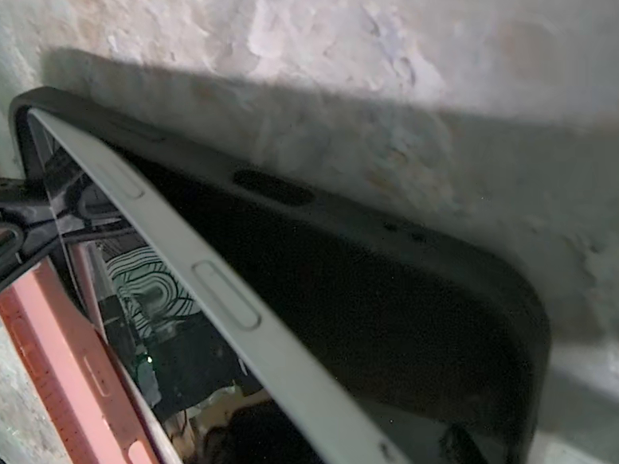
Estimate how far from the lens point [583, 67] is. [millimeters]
About 66 mm.
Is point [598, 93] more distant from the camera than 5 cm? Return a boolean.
True
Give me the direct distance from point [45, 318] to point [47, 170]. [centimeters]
About 10.4 cm.
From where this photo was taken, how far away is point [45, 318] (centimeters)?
About 24.4 cm.
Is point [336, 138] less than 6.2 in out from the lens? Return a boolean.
True
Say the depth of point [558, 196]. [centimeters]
About 7.7 cm.
